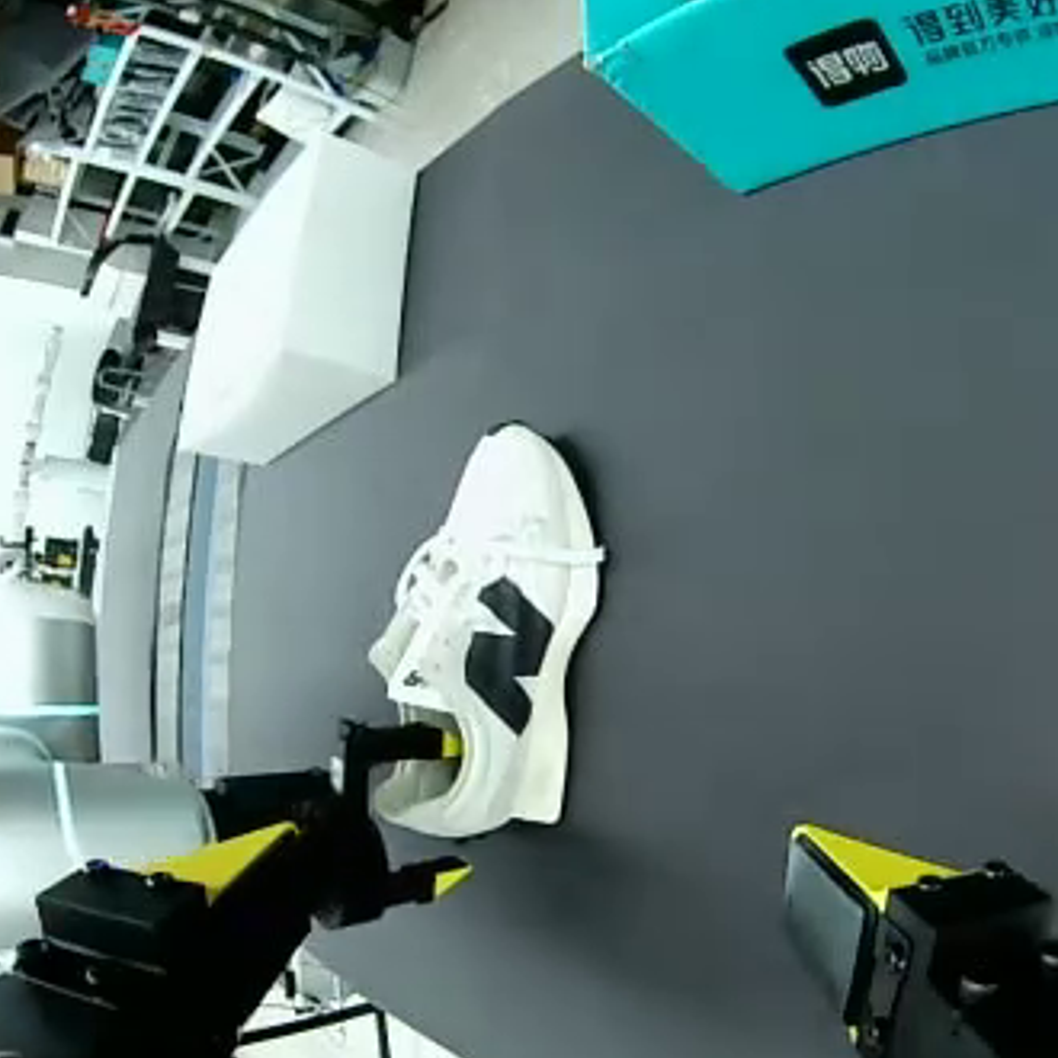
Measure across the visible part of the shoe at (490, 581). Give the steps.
True size ≈ 27.8 cm
Edge pixels: (448, 833), (517, 429)
Apparent size = √((517 - 448)² + (833 - 429)²) = 410 px
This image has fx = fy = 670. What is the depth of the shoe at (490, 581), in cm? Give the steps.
Distance from the camera = focal length × true size / apparent size = 670 × 27.8 / 410 = 45.4 cm
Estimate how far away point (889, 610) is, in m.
0.318
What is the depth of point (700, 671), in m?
0.398
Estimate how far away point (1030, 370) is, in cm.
26.5
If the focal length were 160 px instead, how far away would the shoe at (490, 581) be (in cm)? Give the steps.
Distance from the camera = focal length × true size / apparent size = 160 × 27.8 / 410 = 10.8 cm
